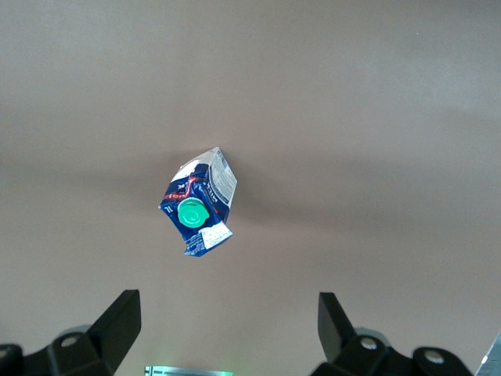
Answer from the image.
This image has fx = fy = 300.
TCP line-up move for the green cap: left by 0.06 metres / up by 0.01 metres
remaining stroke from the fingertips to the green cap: 0.18 metres
